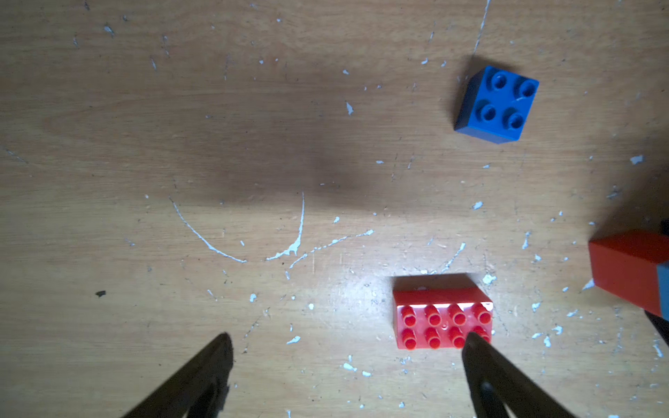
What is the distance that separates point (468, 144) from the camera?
0.517 ft

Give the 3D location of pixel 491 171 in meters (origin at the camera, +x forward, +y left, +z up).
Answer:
(0.160, -0.104, 0.025)

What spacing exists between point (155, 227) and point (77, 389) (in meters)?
0.169

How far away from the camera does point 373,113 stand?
156mm

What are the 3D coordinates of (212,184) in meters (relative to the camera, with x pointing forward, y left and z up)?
(0.168, 0.091, 0.017)

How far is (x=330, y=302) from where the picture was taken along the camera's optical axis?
182 mm

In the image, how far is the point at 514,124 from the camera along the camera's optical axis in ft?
0.444

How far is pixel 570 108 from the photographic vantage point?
15.1cm

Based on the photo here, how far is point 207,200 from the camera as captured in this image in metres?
0.171

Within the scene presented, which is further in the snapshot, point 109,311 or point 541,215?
point 109,311

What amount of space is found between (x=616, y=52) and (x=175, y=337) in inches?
14.34

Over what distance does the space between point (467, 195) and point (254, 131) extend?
153 millimetres

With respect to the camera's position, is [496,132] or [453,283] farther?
[453,283]

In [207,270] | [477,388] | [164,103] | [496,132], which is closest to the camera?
[477,388]

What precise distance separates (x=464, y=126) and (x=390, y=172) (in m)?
0.051

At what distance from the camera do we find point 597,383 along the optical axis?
7.34 inches

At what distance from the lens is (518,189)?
16.1 cm

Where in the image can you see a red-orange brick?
(630, 267)
